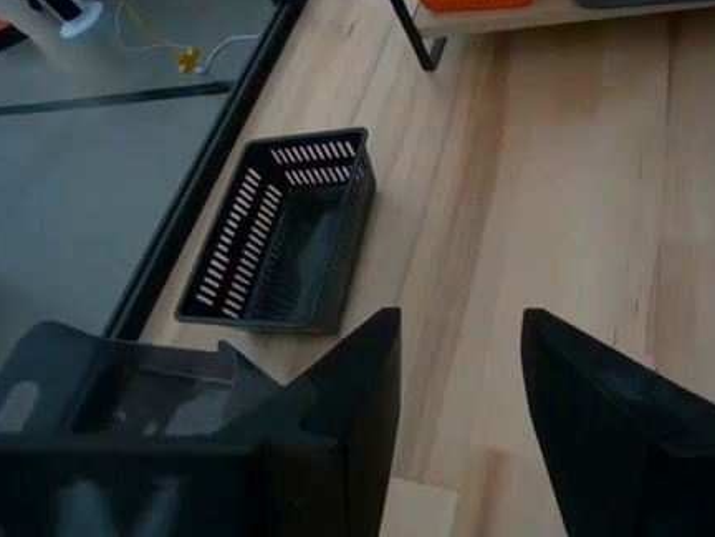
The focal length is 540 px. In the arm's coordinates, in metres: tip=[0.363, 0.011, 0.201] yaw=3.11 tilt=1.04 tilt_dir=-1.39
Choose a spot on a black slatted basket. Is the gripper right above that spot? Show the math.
Black slatted basket: at (282, 231)
Spot straight below the gripper: (584, 520)
Error right in the image ~ -0.203 m
Error up in the image ~ 0.228 m
Image right, in the arm's axes = (cos(yaw), sin(yaw)) = (cos(3.11), sin(3.11)) = (-1.000, 0.032)
Image up, in the arm's axes = (-sin(yaw), cos(yaw)) = (-0.032, -1.000)
Move = error right * image right + error up * image up = -0.203 * (-1.000, 0.032) + 0.228 * (-0.032, -1.000) = (0.196, -0.234) m
Goal = tip + move = (0.363, 0.011) + (0.196, -0.234) = (0.559, -0.223) m
Distance to move = sqrt(0.196**2 + (-0.234)**2) = 0.305 m
Lined up (within 0.02 m)? 0.305 >= 0.02, so no
